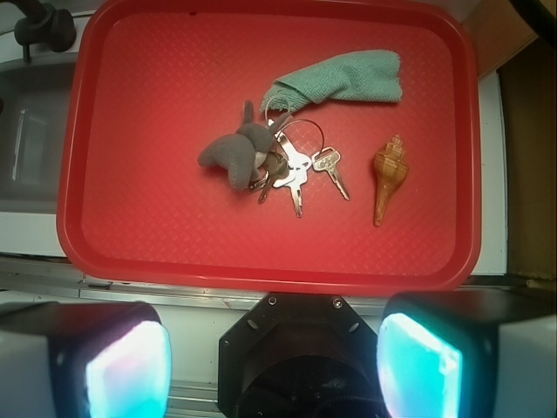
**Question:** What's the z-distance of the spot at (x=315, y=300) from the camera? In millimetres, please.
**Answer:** 258

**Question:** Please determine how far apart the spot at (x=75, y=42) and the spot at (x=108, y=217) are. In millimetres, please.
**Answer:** 203

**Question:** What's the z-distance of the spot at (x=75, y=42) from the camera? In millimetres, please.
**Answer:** 297

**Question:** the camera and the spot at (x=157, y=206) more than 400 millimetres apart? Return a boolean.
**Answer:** false

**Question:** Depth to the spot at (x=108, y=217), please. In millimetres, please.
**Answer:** 281

